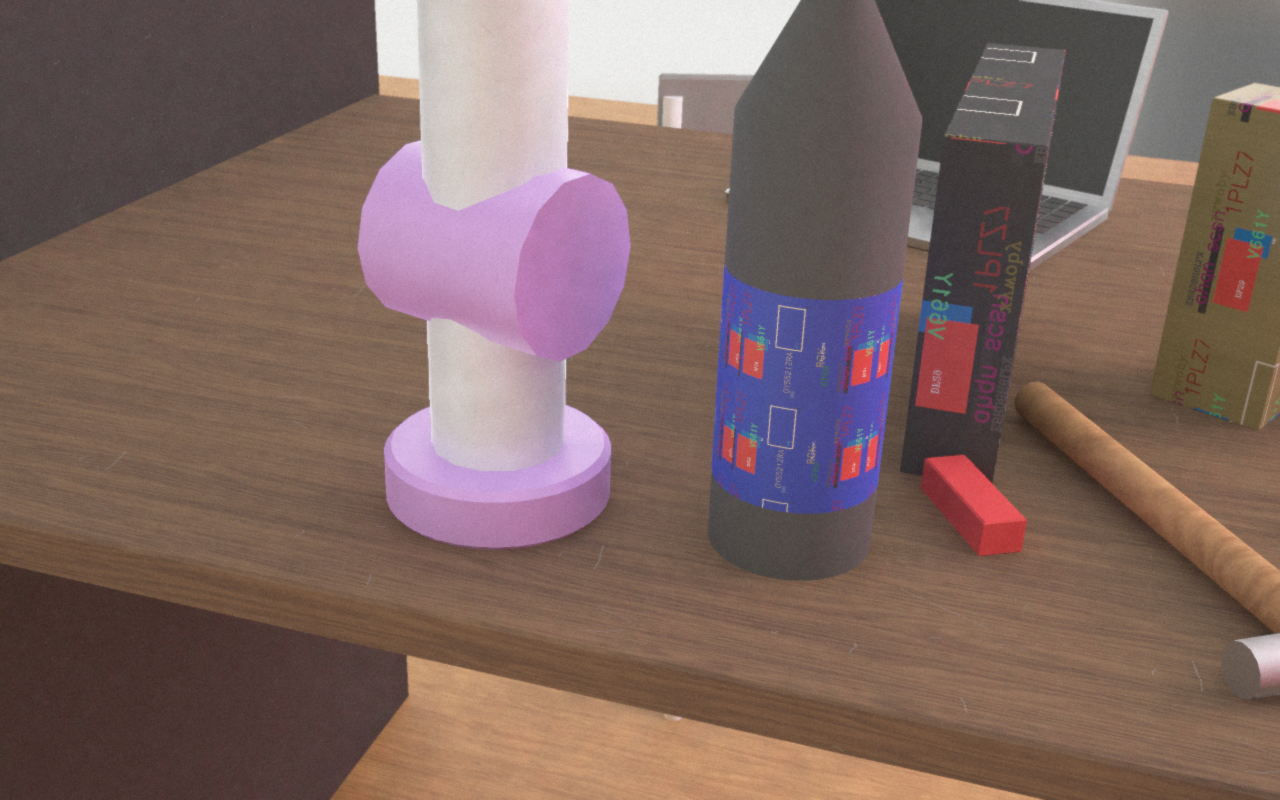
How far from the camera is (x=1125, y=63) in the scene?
1.266 metres

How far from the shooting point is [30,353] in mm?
930

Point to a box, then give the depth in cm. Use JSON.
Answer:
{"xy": [981, 256], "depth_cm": 75.0}

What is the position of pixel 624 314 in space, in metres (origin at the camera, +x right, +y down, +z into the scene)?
(-0.012, -0.064, 1.029)

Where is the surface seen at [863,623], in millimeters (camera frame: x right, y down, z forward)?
(110, 110, 674)

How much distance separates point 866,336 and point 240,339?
496 millimetres

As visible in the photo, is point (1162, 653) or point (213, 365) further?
point (213, 365)

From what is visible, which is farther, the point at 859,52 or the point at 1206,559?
the point at 1206,559

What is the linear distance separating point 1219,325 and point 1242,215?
7.3 cm

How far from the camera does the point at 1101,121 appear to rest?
1.278 m

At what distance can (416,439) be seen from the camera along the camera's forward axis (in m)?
0.759

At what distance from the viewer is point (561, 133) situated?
26.59 inches

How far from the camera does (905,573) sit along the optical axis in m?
0.717

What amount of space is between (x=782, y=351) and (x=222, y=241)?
0.653 metres

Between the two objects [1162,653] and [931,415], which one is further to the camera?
[931,415]

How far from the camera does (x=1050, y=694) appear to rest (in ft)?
2.061

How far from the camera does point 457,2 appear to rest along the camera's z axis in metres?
0.628

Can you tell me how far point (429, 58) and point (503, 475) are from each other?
8.55 inches
